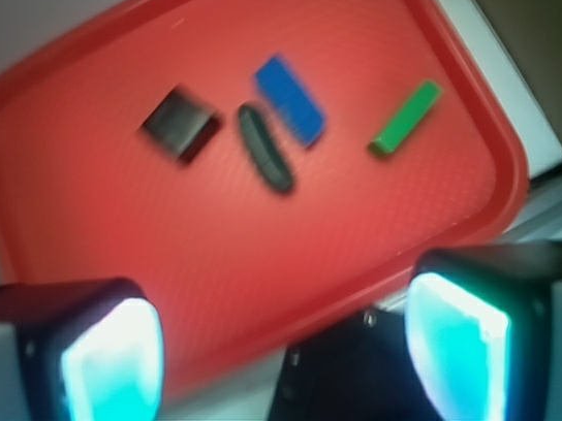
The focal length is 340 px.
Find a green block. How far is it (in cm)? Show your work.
Pixel: (419, 103)
Endpoints: (376, 153), (435, 84)
Size in pixels = sqrt((435 - 376)^2 + (153 - 84)^2) = 91 px
Actual size: about 6.6 cm
Distance from the camera = focal length * actual size / size in pixels = 340 * 6.6 / 91 = 24.7 cm
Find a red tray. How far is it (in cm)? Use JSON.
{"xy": [245, 266], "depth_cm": 25.9}
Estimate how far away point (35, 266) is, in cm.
26.6
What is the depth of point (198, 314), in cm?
25.6
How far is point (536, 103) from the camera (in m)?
0.27
